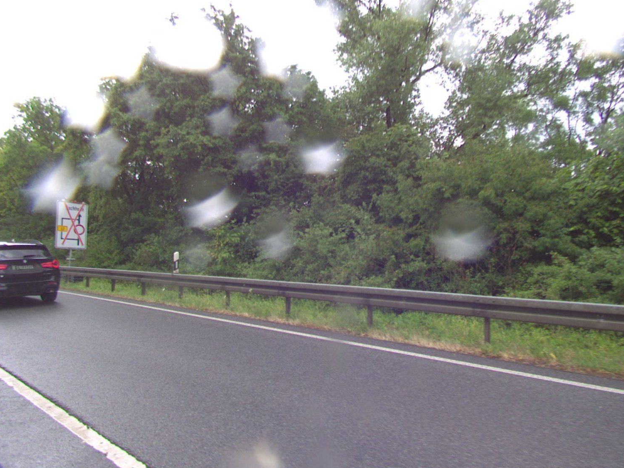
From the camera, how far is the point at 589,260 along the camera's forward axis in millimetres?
7300

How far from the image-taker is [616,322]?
4.98m

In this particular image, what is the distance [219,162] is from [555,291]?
38.8 feet

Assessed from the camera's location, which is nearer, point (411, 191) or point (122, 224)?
point (411, 191)

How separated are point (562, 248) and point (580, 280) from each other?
3.52 ft

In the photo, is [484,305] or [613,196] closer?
[484,305]

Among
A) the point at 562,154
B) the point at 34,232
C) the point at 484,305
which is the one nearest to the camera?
the point at 484,305

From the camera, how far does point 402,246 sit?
8869mm

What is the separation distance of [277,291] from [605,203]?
648 centimetres

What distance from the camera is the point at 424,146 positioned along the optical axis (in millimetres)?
11952

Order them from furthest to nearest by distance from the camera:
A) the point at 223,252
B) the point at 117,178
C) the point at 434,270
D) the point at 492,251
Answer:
the point at 117,178 > the point at 223,252 > the point at 434,270 > the point at 492,251

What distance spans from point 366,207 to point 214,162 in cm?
783

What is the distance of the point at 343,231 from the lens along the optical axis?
456 inches

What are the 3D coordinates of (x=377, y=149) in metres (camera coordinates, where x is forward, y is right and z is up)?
(11.77, 1.82, 2.28)

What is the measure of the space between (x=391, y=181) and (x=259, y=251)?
4.01 metres

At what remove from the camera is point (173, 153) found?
48.5 ft

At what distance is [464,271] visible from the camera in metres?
8.21

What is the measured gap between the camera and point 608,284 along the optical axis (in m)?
7.41

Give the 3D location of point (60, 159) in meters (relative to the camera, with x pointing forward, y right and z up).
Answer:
(27.37, -16.45, 4.72)

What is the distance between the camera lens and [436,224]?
9.23 metres

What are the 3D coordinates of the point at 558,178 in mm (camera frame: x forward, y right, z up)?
(9973, 5780, 1260)

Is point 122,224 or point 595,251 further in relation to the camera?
point 122,224

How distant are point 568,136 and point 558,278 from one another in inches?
660
